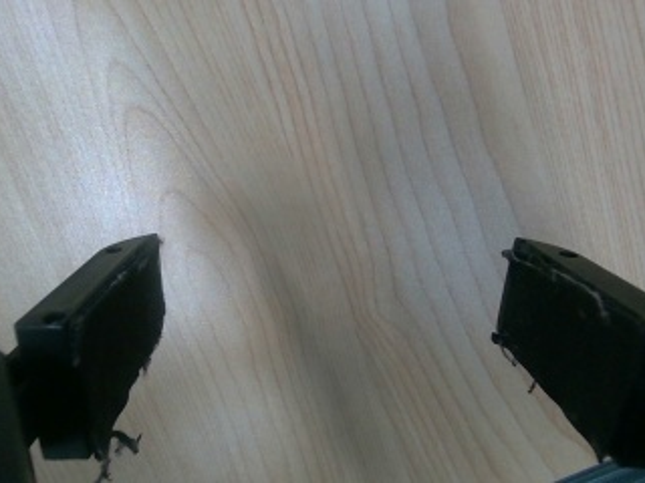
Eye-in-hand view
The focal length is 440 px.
Q1. How far into the scene is the spot at pixel <263, 69>, counting from the camera? [meters] Digits only.
A1. 0.143

Q2. Could you work out the distance between the spot at pixel <132, 274> and the spot at pixel <325, 141>? [meters] Digits only.
A2. 0.088

Q3. I'm trying to tell which is farther from the camera, the spot at pixel <152, 186> or the spot at pixel <132, 274>.
A3. spot at pixel <152, 186>

Q4. Can you tell how far the spot at pixel <325, 141> is from the camera? [meters] Digits only.
A4. 0.150

Q5. What's the distance from my viewpoint to the spot at pixel <186, 242>? [meters] Digits only.
A5. 0.148

